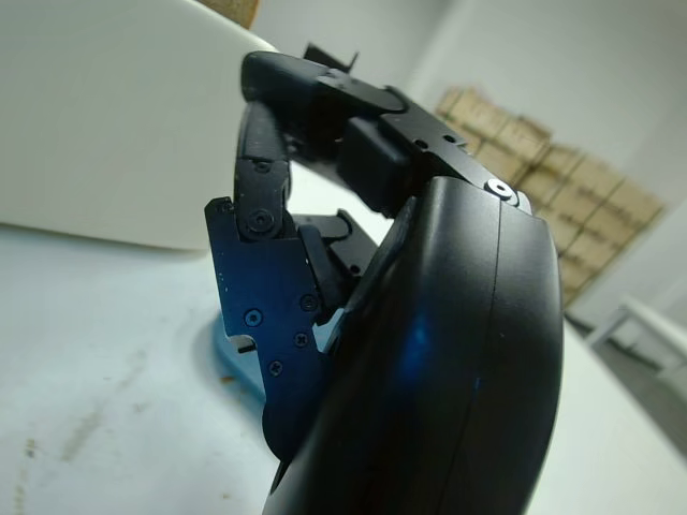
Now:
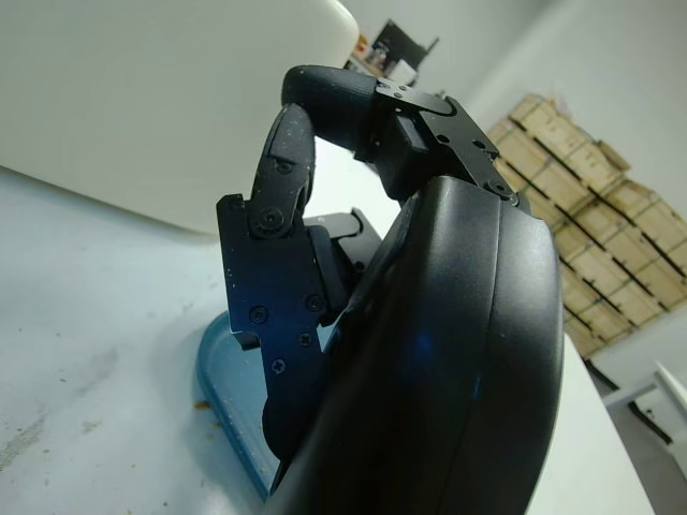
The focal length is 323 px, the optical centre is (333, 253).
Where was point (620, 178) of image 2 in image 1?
[548, 144]
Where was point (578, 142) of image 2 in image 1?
[502, 120]
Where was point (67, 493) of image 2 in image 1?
[134, 458]
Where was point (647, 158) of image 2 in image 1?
[566, 120]
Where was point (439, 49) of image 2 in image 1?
[360, 62]
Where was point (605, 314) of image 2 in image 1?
[568, 268]
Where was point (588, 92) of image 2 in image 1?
[500, 74]
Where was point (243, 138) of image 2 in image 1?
[209, 159]
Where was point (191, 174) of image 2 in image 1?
[171, 198]
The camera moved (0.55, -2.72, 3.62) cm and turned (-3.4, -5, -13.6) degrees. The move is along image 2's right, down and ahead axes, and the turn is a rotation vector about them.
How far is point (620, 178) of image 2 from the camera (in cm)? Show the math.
Match in image 1: (548, 144)
Lens distortion: small
Without the rotation = (548, 144) rotated by (3.4, 5, 13.6) degrees = (620, 176)
Shift in y = 176 - 178 = -2 px, too small to triangulate
Depth ≈ 248.4 cm
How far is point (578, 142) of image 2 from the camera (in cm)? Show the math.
Match in image 1: (502, 120)
Lens distortion: small
Without the rotation = (502, 120) rotated by (3.4, 5, 13.6) degrees = (576, 140)
Shift in x = 576 - 578 = -2 px, too small to triangulate
Depth ≈ 257.4 cm
